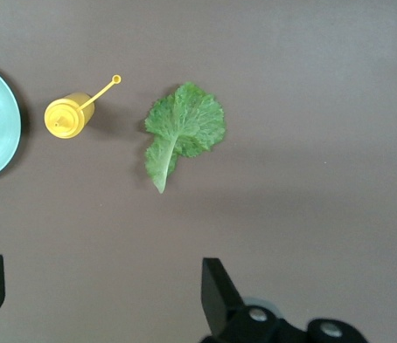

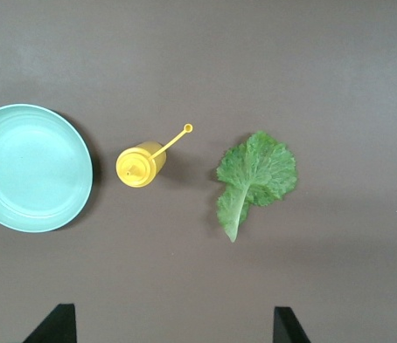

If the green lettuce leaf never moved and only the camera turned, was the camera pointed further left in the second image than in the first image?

yes

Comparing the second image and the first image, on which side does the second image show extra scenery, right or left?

left

